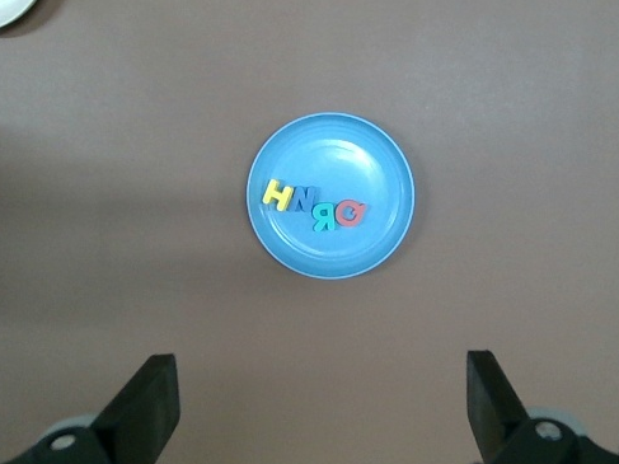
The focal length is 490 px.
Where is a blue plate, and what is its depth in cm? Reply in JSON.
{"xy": [329, 190], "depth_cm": 59.9}
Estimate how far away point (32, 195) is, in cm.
61.5
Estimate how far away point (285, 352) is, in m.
0.624
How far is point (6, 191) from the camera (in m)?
0.615
